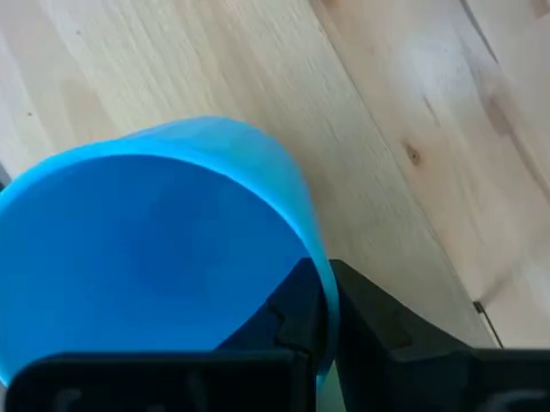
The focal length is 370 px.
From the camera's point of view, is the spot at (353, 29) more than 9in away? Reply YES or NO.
YES
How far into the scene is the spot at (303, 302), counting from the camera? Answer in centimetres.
About 8cm.
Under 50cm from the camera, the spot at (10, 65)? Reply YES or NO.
YES
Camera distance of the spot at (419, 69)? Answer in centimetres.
The depth is 32cm.
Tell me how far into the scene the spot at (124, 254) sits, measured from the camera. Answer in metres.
I'd say 0.16m.
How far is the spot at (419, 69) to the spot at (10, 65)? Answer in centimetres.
Approximately 31cm.
